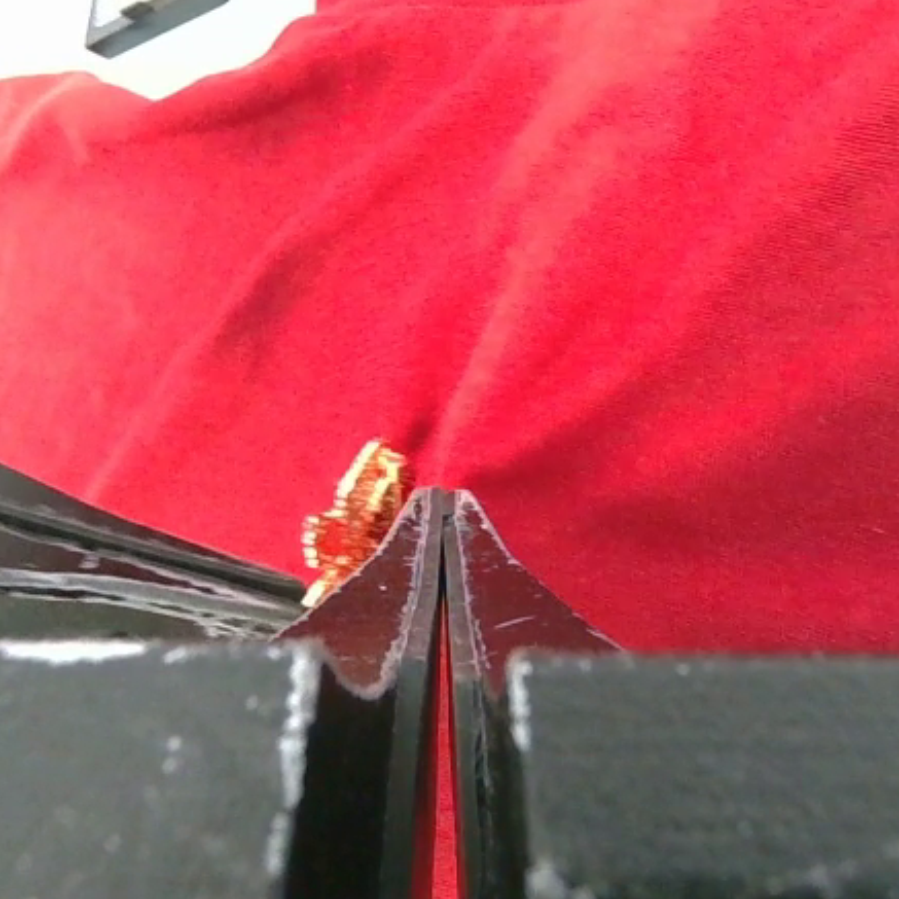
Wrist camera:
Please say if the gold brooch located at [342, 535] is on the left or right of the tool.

Left, no doubt.

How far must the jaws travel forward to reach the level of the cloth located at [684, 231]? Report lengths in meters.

The cloth is 0.038 m ahead.

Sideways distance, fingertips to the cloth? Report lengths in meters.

Just about 0.044 m to the right.

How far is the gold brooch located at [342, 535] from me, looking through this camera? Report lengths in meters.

About 0.159 m.

